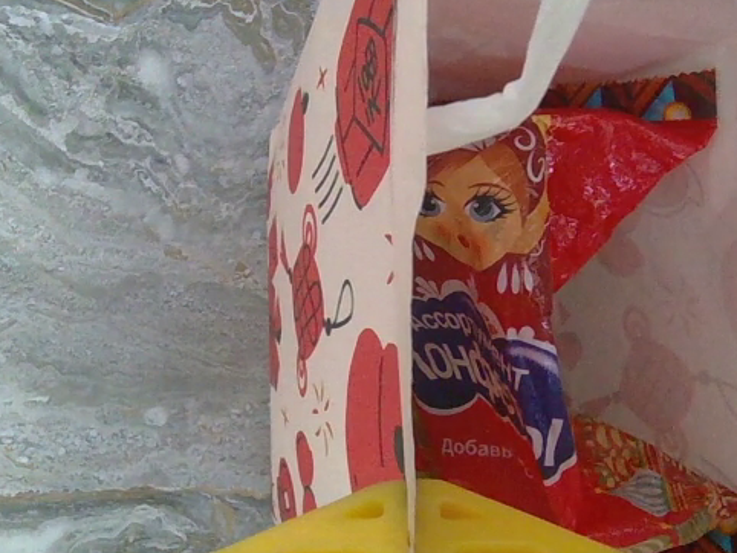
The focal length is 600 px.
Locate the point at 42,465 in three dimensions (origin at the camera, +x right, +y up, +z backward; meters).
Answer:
(-0.155, -0.090, -0.290)

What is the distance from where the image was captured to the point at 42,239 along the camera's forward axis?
0.958 ft

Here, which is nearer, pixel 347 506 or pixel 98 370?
pixel 347 506

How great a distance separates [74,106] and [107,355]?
0.122 m

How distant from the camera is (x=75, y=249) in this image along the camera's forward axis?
0.296 meters

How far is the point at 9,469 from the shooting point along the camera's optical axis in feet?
0.939

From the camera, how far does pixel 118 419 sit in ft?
0.979

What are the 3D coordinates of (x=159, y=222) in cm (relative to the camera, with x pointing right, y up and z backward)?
(-10.4, 2.7, -30.5)

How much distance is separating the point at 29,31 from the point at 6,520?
0.231 metres

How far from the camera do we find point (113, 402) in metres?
0.298

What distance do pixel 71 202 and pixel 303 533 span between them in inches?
10.60

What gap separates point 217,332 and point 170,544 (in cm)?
10.9

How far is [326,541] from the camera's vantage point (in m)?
0.071

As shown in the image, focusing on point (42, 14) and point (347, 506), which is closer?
point (347, 506)

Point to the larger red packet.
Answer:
(514, 347)

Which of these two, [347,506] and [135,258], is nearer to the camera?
[347,506]

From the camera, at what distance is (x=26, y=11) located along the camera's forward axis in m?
0.293

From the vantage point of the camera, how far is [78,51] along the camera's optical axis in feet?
0.977
